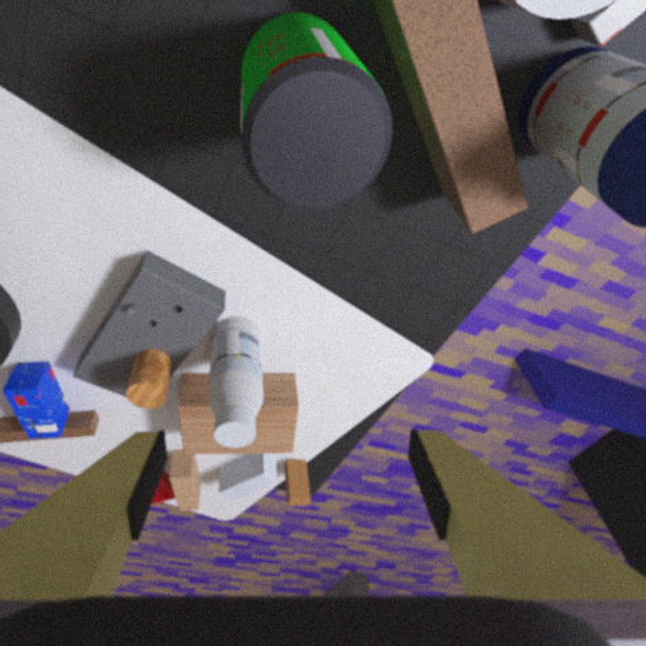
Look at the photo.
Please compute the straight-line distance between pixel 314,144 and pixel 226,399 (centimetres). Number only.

20.8

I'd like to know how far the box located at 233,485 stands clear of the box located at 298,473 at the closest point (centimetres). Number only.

1.4

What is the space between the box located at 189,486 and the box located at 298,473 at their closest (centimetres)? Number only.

10.1

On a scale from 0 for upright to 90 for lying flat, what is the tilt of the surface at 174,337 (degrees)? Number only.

90

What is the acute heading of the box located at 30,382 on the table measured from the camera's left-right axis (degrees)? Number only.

87

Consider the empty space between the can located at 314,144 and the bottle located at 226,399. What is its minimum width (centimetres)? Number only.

16.5

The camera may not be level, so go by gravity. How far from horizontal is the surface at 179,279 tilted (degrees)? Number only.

89

